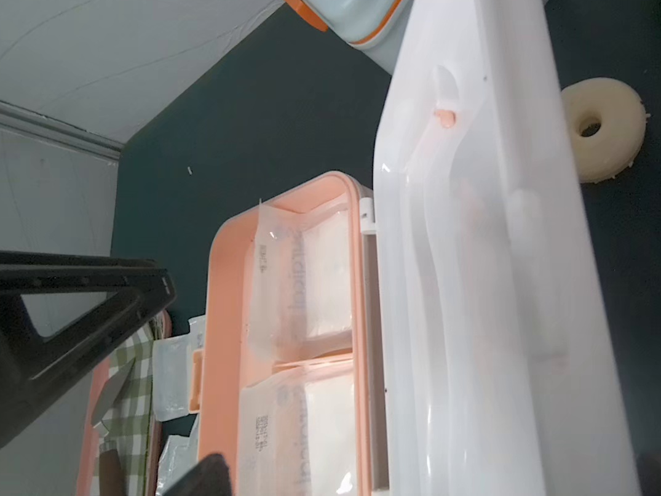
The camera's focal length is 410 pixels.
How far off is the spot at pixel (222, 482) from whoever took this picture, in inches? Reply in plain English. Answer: Its depth is about 4.2 in.
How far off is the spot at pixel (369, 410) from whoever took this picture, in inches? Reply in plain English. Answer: Its depth is about 8.8 in.
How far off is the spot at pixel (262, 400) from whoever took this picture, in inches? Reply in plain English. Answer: Its depth is about 10.9 in.
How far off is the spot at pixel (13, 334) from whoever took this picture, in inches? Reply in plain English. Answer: Its depth is about 7.4 in.
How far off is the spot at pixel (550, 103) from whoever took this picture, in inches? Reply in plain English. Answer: Its depth is about 3.6 in.
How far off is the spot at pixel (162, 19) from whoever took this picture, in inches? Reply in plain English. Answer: Its depth is about 26.7 in.
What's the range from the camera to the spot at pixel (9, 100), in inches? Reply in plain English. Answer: 32.9 in or so.
